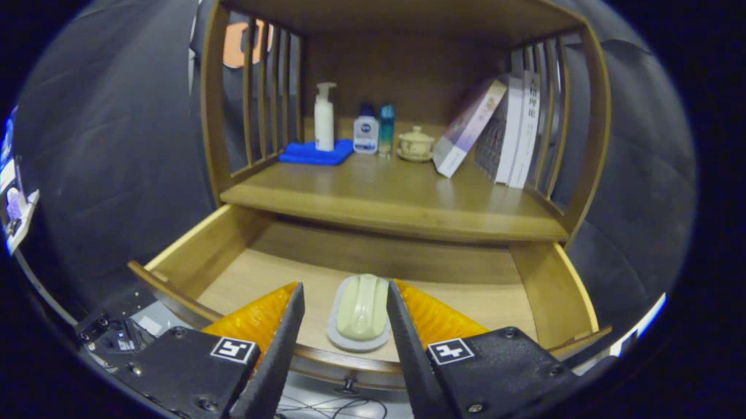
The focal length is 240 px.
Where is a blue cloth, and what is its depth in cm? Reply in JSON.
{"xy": [316, 153], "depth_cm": 48.6}
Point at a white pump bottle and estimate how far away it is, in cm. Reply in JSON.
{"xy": [324, 117], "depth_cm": 50.9}
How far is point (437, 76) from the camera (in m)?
0.47
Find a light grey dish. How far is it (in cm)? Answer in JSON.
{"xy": [348, 342], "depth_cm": 20.2}
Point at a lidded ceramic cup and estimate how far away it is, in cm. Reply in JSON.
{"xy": [416, 143], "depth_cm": 48.6}
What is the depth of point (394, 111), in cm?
51.1
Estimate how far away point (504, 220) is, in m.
0.27
